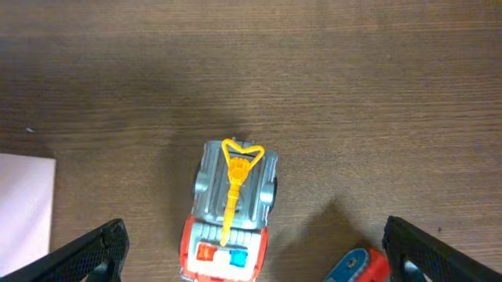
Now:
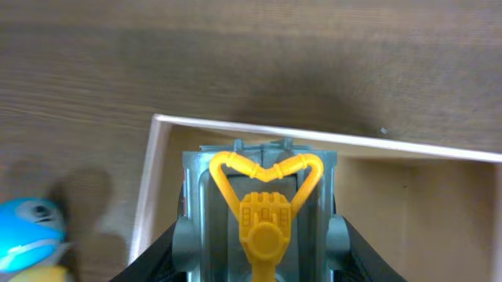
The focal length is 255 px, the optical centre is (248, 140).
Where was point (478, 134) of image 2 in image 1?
[126, 121]
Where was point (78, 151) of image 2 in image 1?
out of view
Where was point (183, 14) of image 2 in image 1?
out of view
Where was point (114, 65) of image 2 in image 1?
out of view
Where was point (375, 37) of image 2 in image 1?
[27, 34]
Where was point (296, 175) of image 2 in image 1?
moved
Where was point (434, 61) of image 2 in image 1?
[87, 54]
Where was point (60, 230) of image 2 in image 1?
out of view
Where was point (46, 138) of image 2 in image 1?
out of view
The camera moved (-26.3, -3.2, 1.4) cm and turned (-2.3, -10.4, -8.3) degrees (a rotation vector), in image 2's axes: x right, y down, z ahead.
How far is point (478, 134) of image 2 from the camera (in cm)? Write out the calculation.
Same point in image 1: (126, 121)
Lens distortion: small
Without the rotation = (126, 121) rotated by (2.3, 10.4, 8.3) degrees = (183, 99)
Shift in x = 183 − 478 = -295 px
Pixels from centre = 183 − 248 = -65 px
Depth = (focal length × move right − pixels from centre × move ahead) ÷ shift = (255 × (-26.3) − (-65) × 1.4) ÷ (-295) = (-6706.5 − (-91)) ÷ (-295) = -6615.5 ÷ (-295) = 22.4 cm
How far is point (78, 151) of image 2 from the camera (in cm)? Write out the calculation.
Same point in image 1: out of view, so can't triangulate
Depth by eye ≈ 25.9 cm
